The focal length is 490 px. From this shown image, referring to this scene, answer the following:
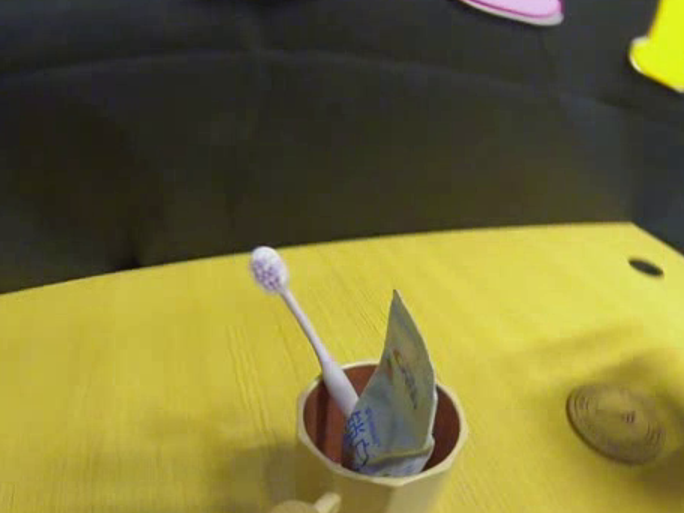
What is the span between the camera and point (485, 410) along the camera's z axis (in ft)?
1.046

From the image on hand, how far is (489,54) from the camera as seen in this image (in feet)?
1.411

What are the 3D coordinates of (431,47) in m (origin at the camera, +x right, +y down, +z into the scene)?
(0.088, -0.228, 0.412)

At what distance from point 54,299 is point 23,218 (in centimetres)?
10.2

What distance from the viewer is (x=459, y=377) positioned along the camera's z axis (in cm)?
35.1

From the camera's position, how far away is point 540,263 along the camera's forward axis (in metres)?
0.541

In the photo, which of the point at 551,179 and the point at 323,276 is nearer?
the point at 323,276

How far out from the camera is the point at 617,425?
1.007 ft

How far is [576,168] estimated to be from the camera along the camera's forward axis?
1.834 ft

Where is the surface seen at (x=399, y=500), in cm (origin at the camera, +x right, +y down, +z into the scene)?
(2.6, 10.9, 16.9)

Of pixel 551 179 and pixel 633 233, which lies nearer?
pixel 551 179

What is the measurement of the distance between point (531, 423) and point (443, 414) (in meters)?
0.139

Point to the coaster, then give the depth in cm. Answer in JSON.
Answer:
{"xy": [614, 422], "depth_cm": 31.1}

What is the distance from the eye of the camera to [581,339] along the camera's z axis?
1.339ft

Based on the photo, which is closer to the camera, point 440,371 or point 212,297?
point 440,371

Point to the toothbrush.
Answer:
[302,327]

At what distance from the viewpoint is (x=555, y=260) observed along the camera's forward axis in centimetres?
55.4

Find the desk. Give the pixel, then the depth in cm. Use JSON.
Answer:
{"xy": [44, 455], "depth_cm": 24.6}

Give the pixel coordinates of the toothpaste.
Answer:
(396, 402)

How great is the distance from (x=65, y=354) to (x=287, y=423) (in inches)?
8.07

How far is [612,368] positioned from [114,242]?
1.610 feet
